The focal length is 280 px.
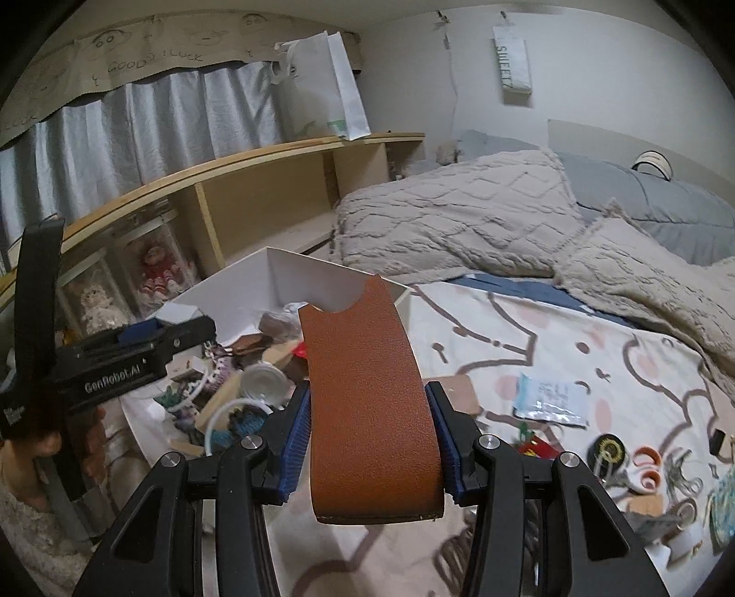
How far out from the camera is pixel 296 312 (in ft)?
1.336

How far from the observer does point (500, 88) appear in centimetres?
76.7

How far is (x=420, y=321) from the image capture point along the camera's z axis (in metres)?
0.447

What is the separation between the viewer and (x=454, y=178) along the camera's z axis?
0.642m

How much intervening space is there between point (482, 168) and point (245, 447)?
77.5 centimetres

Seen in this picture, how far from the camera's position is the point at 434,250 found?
54.1 centimetres

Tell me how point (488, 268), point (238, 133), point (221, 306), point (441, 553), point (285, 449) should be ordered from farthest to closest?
point (238, 133)
point (488, 268)
point (221, 306)
point (441, 553)
point (285, 449)

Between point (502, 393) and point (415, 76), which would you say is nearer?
point (502, 393)

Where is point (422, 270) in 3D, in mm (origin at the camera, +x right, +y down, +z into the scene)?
(104, -90, 545)

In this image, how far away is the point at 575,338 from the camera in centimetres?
35.5

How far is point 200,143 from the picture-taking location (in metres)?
0.640

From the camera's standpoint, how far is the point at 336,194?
3.624 ft

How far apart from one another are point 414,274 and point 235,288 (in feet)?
1.074

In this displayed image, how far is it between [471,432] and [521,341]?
1.176ft

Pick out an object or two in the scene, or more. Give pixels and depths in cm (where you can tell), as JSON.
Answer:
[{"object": "orange tape roll", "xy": [647, 452]}, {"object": "foil sachet", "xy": [551, 400], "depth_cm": 27.8}, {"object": "round black disc", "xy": [607, 448]}, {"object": "quilted beige blanket", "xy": [483, 220], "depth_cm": 56.8}, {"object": "brown case", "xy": [367, 404], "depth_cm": 9.8}, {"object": "printed sheet", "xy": [528, 348], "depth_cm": 36.8}]

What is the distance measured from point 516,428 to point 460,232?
16.49 inches

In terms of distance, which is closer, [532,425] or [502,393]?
[532,425]

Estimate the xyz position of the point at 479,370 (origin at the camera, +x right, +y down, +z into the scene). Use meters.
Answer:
(0.147, 0.072, 0.356)
